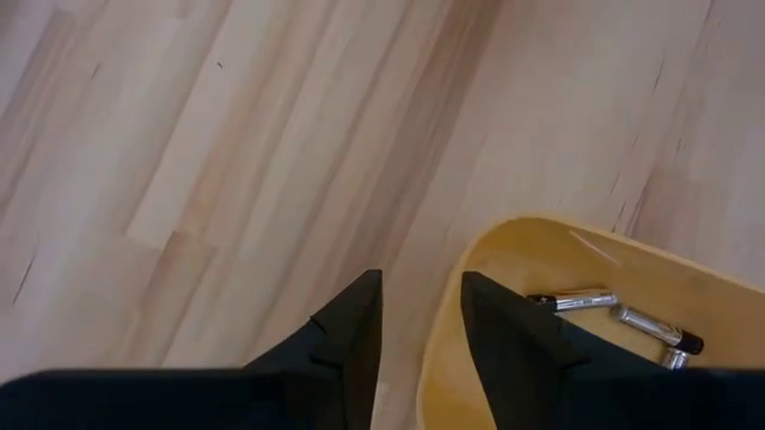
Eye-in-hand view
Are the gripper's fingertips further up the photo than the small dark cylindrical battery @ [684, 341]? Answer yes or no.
yes
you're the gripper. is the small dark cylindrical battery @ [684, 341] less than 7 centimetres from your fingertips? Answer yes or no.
no
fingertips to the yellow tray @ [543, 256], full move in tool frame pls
7.2 centimetres to the right, 3.2 centimetres down, 8.7 centimetres forward
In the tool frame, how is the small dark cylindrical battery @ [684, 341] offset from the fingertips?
14.2 centimetres to the right, 6.9 centimetres down, 6.6 centimetres forward
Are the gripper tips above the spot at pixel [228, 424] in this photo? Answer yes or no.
yes
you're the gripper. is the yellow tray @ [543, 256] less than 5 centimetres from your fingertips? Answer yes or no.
no
